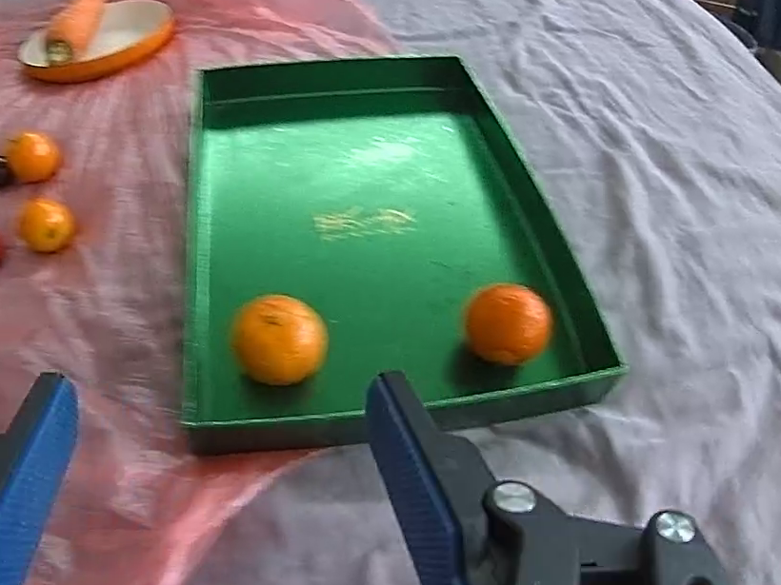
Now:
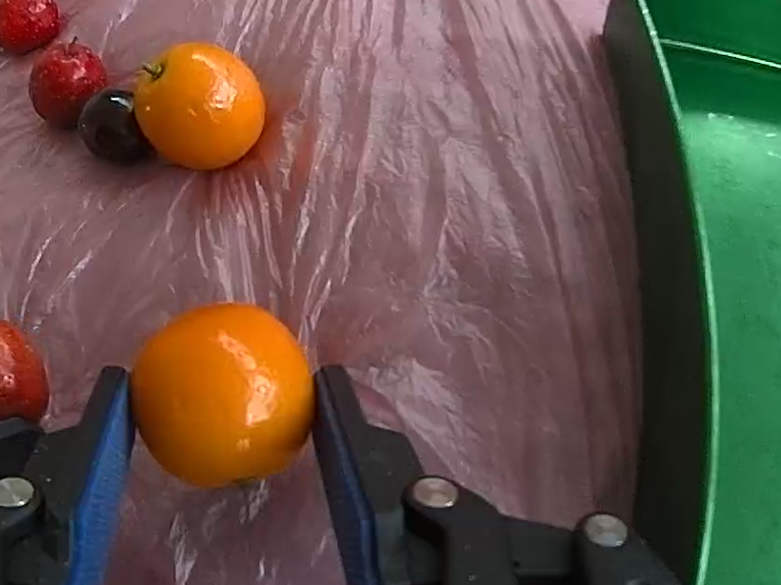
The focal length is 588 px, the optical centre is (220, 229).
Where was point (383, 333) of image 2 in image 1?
[98, 208]
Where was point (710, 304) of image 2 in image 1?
[194, 161]
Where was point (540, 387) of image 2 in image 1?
[154, 212]
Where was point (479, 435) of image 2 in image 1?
[132, 227]
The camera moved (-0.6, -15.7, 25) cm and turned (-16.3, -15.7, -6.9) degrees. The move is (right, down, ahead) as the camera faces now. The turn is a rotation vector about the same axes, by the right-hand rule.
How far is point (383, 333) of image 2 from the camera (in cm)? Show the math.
In image 1: (98, 208)
Lens distortion: small
Corrected for the turn = (98, 208) rotated by (16.3, 15.7, 6.9) degrees = (273, 30)
Parallax in y = 30 - 333 = -303 px
Pixels from centre = 30 - 229 = -199 px
Depth = (focal length * move down - pixels from centre * move ahead) / parallax = (588 * (-15.7) - (-199) * 25) / (-303) = (-9231.6 - (-4975)) / (-303) = -4256.6 / (-303) = 14.0 cm
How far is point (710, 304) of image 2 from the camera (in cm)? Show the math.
In image 1: (194, 161)
Lens distortion: too large to triangulate
Depth by eye ≈ 8.8 cm
